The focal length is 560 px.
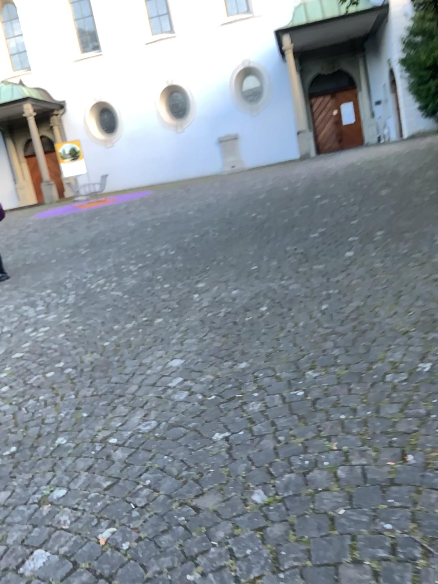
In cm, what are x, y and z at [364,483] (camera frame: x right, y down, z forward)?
(49, 64, 190)

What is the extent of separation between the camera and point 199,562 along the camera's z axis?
1725mm

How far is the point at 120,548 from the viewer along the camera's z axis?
1.86 meters

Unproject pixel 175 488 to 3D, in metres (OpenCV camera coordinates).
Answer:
(-0.16, 0.74, 2.12)

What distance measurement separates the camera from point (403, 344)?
285 cm

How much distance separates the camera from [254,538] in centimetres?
177

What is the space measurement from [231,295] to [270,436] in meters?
2.21

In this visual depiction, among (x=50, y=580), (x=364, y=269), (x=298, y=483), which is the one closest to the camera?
(x=50, y=580)

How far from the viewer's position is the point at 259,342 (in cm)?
334

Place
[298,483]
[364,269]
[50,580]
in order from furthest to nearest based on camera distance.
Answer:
[364,269] > [298,483] > [50,580]

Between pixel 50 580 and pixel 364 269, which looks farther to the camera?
pixel 364 269

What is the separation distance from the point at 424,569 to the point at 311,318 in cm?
211

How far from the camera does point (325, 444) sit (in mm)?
2165

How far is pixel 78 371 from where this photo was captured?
140 inches

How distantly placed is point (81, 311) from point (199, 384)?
2.27m

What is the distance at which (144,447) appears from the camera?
247cm

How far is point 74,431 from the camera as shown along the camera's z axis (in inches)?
109

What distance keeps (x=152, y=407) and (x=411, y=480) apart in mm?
1370

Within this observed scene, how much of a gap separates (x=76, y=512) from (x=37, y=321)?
3.09m

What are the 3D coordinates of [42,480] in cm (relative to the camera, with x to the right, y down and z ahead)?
(-74, 80, 240)

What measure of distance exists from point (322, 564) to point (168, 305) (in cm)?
307

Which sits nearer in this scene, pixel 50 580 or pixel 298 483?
pixel 50 580
